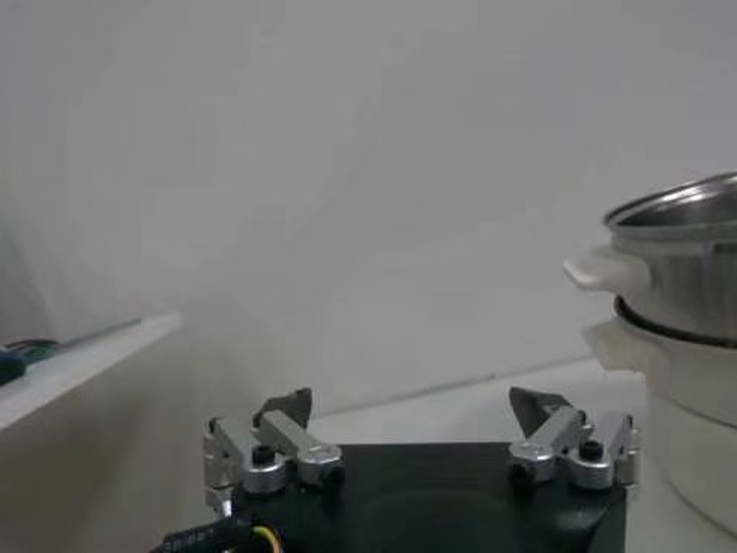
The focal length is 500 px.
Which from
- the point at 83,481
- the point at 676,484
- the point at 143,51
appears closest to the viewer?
the point at 676,484

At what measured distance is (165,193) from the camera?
2.345 feet

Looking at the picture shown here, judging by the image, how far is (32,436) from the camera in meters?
0.81

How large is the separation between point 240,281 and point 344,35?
364mm

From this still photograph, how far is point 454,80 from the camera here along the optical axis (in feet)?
2.11

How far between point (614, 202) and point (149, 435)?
76.8cm

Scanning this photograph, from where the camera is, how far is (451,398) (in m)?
0.68

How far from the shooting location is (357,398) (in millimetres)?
734

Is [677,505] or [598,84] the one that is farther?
[598,84]

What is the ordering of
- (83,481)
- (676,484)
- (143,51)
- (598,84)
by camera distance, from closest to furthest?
(676,484)
(598,84)
(143,51)
(83,481)

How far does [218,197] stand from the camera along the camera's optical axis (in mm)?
707

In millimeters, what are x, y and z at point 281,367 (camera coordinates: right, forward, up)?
(-129, 739, -135)

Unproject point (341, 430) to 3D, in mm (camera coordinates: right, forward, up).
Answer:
(-37, 673, -209)

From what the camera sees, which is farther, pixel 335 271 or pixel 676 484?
pixel 335 271

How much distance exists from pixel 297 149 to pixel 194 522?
0.61m

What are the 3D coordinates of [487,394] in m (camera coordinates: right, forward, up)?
(0.158, 0.653, -0.157)

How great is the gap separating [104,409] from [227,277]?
0.30m

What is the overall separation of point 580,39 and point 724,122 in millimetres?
209

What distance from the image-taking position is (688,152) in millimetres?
621

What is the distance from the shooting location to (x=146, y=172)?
2.340ft

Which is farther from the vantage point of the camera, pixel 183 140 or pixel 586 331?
pixel 183 140

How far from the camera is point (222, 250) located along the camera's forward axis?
2.359ft

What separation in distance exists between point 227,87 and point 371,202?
0.25 metres
